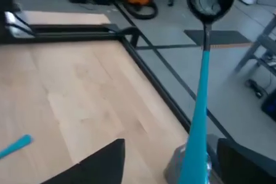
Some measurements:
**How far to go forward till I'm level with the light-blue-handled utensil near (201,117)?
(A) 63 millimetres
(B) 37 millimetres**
B

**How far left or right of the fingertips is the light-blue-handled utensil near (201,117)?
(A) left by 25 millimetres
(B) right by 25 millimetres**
B

